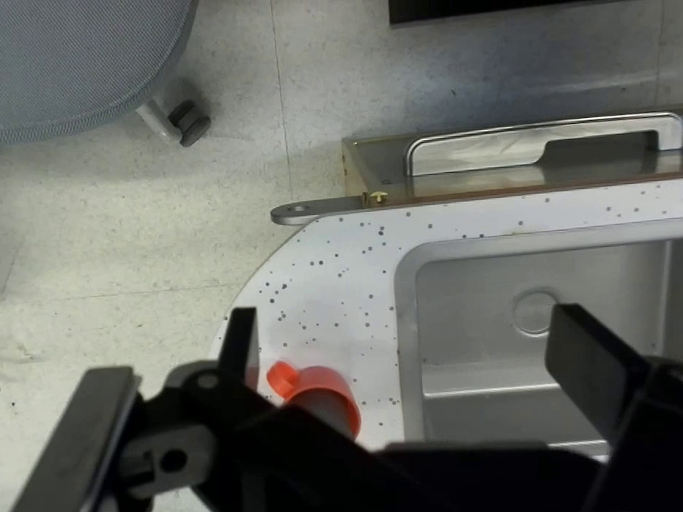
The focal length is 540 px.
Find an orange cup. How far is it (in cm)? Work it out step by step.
Location: (310, 383)
Edges: (272, 366), (358, 411)
Apparent size = √((358 − 272)² + (411 − 366)²) = 97 px
Actual size ≈ 7.0 cm
Depth = focal length × actual size / apparent size = 540 × 7.0 / 97 = 39.0 cm
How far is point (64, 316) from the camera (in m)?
1.031
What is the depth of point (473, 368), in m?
0.474
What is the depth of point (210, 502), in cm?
10.9
